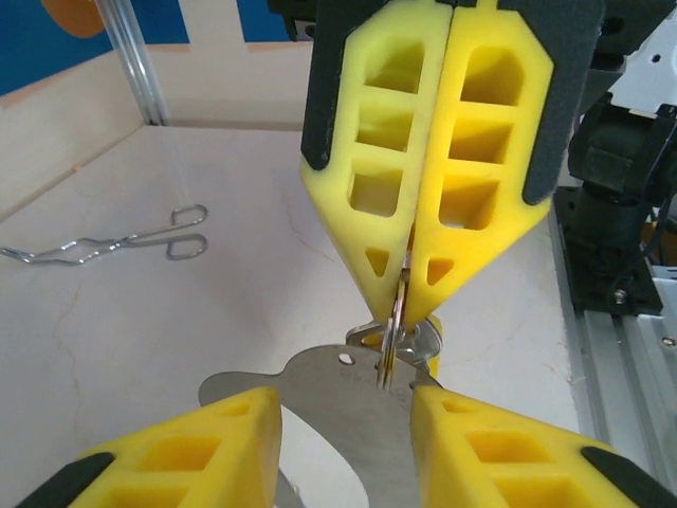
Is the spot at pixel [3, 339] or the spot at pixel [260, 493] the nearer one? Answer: The spot at pixel [260, 493].
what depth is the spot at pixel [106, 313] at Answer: About 41.5 centimeters.
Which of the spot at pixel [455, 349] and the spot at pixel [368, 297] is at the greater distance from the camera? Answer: The spot at pixel [455, 349].
